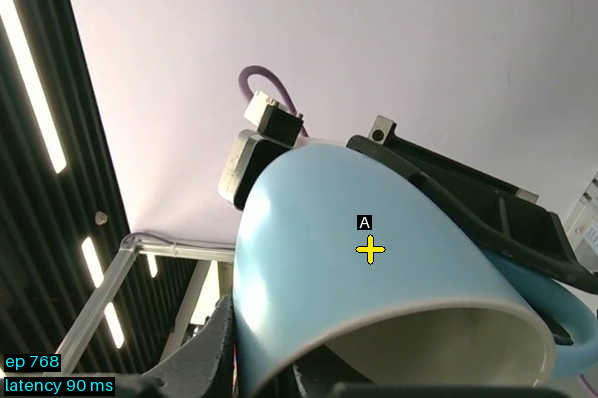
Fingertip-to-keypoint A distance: 6 centimeters.
